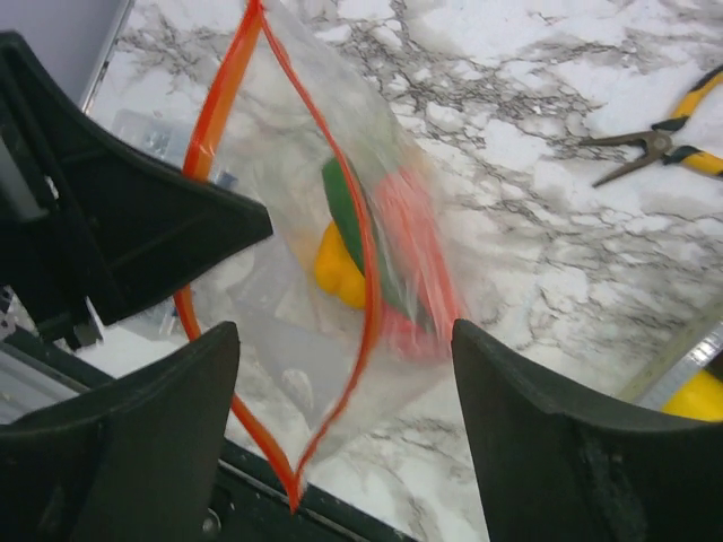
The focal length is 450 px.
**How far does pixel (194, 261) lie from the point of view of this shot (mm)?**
195

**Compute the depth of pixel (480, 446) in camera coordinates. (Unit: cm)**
11.6

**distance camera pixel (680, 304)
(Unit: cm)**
36.3

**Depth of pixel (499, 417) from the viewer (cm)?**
9.9

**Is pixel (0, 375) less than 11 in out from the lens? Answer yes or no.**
no

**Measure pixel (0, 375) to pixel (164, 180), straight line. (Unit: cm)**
48.5

